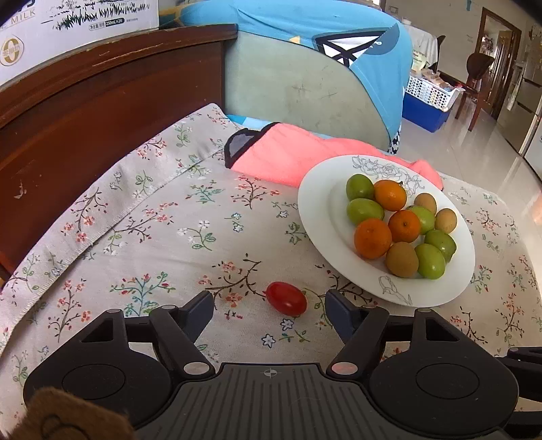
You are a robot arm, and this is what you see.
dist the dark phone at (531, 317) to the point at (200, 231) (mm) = Not in this picture.
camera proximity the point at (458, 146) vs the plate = plate
